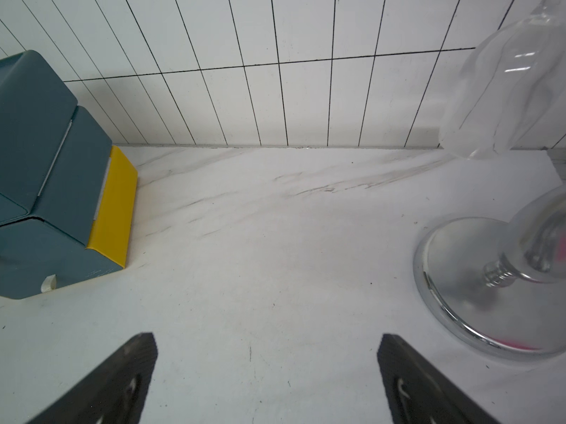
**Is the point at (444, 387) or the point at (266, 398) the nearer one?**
point at (444, 387)

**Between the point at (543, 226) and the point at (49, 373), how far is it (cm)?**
55.6

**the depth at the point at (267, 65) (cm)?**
36.5

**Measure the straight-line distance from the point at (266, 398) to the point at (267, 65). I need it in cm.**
41.4

